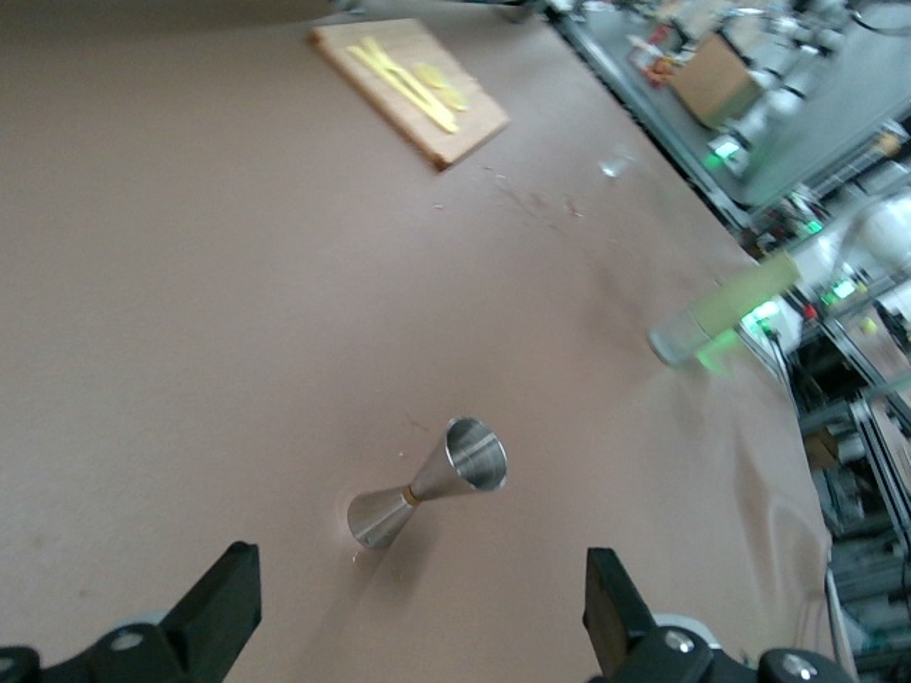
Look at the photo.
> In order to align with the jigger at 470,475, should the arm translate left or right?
Right.
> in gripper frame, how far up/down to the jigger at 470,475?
Down: 3.8 cm.
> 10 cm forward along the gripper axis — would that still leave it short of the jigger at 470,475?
Yes.
